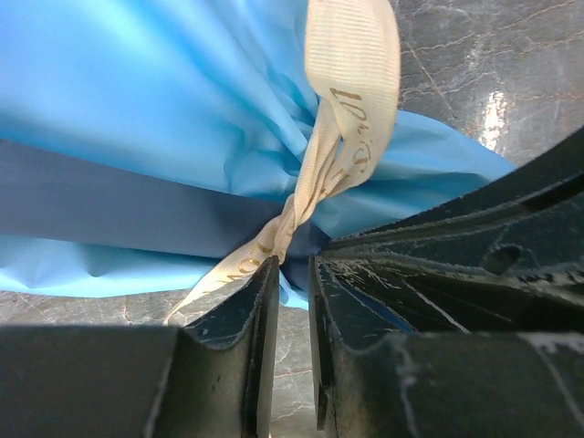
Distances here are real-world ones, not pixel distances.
The spot at pixel column 240, row 363 and the spot at pixel column 162, row 16 are 10.6 cm apart.
The spot at pixel column 240, row 363 appears at a camera distance of 6.7 cm.
The z-distance from the camera to the spot at pixel column 339, row 282 is 11.2 cm.
The segment joining the spot at pixel column 66, row 176 and the spot at pixel column 228, row 151 has a length of 5.4 cm.
